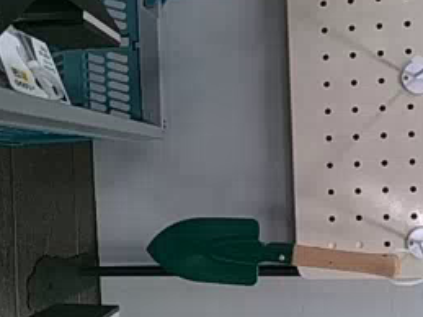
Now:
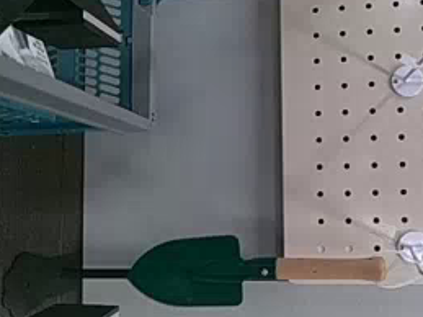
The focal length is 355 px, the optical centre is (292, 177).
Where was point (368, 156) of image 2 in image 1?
[378, 153]
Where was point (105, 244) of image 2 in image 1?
[118, 242]
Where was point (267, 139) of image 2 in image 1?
[276, 136]
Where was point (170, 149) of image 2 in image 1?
[179, 147]
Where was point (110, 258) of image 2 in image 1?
[125, 255]
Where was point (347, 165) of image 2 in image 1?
[357, 163]
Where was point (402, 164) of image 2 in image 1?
[412, 161]
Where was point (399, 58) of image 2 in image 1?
[409, 53]
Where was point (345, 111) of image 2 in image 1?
[355, 109]
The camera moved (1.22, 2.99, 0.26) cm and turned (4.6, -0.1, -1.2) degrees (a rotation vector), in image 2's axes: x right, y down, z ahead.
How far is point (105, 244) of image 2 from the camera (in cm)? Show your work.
Same point in image 1: (118, 242)
Lens distortion: small
Corrected for the turn = (118, 242) rotated by (-4.6, 0.1, 1.2) degrees = (114, 268)
Parallax in y = 268 - 244 = 24 px
Pixels from centre = 268 - 177 = 91 px
Depth = (focal length · move down - pixels from centre · move ahead) / parallax = (355 · 2.99 - 91 · 0.26) / 24 = (1061.45 - 23.66) / 24 = 1037.79 / 24 = 43.2 cm
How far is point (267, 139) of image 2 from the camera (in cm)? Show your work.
Same point in image 1: (276, 136)
Lens distortion: small
Corrected for the turn = (276, 136) rotated by (-4.6, 0.1, 1.2) degrees = (277, 164)
Parallax in y = 164 - 139 = 25 px
Pixels from centre = 164 - 177 = -13 px
Depth = (focal length · move down - pixels from centre · move ahead) / parallax = (355 · 2.99 - (-13) · 0.26) / 25 = (1061.45 - (-3.38)) / 25 = 1064.83 / 25 = 42.6 cm
